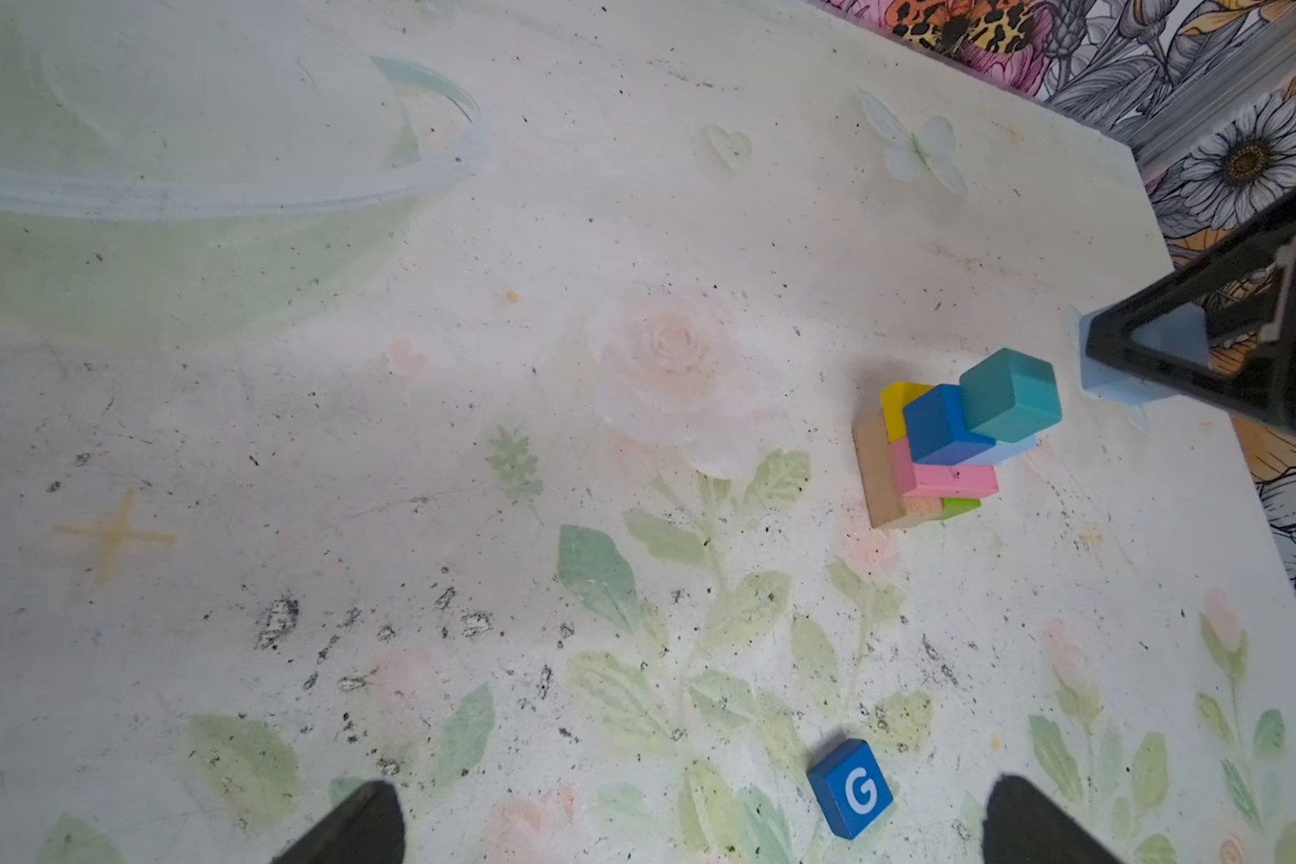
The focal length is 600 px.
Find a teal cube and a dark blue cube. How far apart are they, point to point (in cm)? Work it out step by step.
Teal cube: at (1007, 385), depth ~ 27.9 cm
Dark blue cube: at (853, 790), depth ~ 28.0 cm
Offset across the image ~ 19.0 cm
Depth offset = 28.0 - 27.9 = 0.1 cm
Distance = sqrt(offset across the image**2 + depth offset**2) = sqrt(19.0**2 + 0.1**2) = 19.0 cm
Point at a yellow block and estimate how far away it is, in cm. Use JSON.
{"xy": [900, 392], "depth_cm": 33.4}
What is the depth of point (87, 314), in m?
0.230
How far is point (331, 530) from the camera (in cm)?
24.1
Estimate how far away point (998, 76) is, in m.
0.620
